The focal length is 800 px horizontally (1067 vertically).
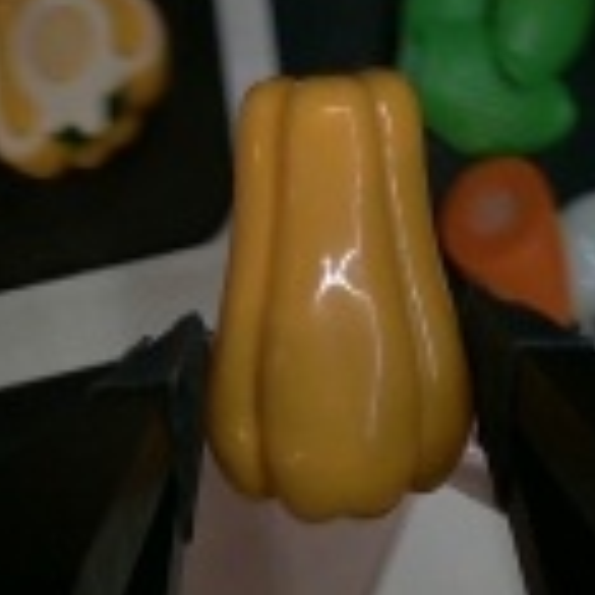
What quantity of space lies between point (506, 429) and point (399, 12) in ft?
0.588

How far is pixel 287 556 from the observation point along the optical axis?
27.4cm

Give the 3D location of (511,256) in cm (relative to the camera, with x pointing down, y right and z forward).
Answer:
(-1.0, 6.8, 25.6)

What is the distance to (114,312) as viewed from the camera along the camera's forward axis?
0.246 meters

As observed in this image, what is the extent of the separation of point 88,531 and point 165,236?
0.170m

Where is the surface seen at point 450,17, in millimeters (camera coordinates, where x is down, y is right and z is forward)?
(-71, 51, 265)

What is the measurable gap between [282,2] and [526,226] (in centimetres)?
10.1

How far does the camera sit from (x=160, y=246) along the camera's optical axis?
0.248 meters

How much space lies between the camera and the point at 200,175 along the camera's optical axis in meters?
0.248

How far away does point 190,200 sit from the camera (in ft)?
0.813

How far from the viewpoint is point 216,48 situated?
25.0 centimetres

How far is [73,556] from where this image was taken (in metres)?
0.078

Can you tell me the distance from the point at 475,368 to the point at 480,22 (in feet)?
0.511

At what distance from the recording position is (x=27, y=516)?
0.084 meters

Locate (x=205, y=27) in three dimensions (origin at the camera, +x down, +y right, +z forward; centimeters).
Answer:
(-6.4, -2.9, 25.0)

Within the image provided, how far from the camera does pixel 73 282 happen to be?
0.243 metres
